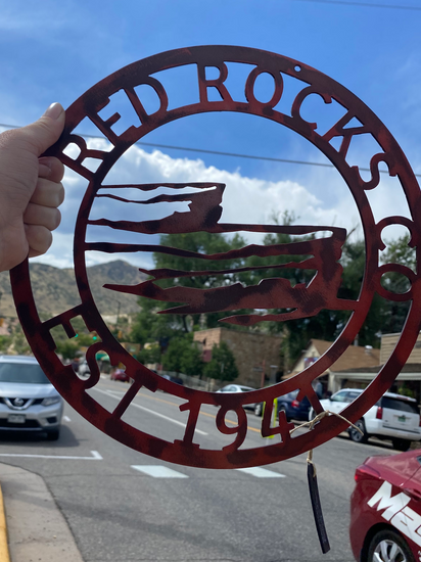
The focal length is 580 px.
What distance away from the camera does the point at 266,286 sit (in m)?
1.61

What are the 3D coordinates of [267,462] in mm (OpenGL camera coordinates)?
(151, -484, -1569)

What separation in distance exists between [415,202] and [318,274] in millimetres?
358

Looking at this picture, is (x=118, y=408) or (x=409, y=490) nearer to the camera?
(x=118, y=408)

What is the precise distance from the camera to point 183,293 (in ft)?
5.24

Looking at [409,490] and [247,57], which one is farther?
[409,490]

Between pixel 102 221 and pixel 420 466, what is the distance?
4244 millimetres

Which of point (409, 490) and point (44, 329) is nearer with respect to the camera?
point (44, 329)

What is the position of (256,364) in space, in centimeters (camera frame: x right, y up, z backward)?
(322, -576, -4060)

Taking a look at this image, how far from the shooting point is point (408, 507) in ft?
15.3

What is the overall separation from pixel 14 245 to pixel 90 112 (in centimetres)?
44

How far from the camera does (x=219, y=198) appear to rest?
5.27 feet

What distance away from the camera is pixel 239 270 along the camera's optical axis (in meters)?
1.48

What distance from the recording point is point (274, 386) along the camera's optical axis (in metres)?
1.61

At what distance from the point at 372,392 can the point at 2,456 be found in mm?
9046

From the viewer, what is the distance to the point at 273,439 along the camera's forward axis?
13.1m

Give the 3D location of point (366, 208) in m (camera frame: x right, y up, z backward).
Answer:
(0.45, 0.21, -1.71)

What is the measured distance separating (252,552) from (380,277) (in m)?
4.75

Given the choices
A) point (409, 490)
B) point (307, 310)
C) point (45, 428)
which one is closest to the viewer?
point (307, 310)

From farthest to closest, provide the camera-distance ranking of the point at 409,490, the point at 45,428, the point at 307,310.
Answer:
the point at 45,428, the point at 409,490, the point at 307,310

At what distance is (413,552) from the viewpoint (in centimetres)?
446

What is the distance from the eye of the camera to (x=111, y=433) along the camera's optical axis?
158 centimetres

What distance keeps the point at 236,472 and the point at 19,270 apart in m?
8.80
